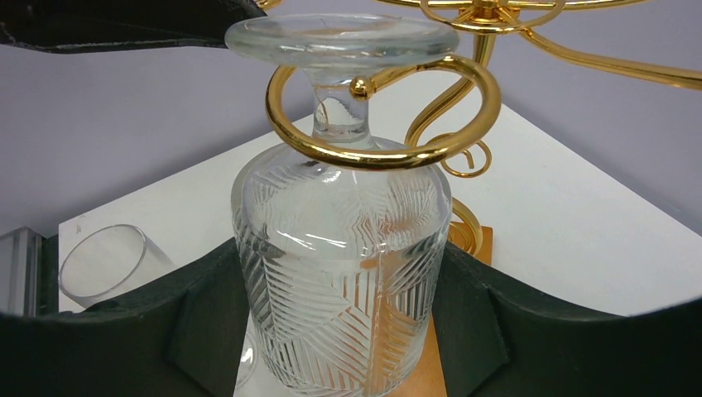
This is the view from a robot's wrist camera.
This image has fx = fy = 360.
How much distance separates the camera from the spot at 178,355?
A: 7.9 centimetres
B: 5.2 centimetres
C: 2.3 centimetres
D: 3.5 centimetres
A
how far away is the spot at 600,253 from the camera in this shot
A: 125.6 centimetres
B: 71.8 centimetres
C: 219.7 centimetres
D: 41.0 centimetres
D
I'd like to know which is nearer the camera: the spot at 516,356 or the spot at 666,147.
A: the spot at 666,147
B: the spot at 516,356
B
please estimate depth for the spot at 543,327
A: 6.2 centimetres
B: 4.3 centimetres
A
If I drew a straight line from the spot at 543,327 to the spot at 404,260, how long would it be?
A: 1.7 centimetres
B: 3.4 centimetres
B
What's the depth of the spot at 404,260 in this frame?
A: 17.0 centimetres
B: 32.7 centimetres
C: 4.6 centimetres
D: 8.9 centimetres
D
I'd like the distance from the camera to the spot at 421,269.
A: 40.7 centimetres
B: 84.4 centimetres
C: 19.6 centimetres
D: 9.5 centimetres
D
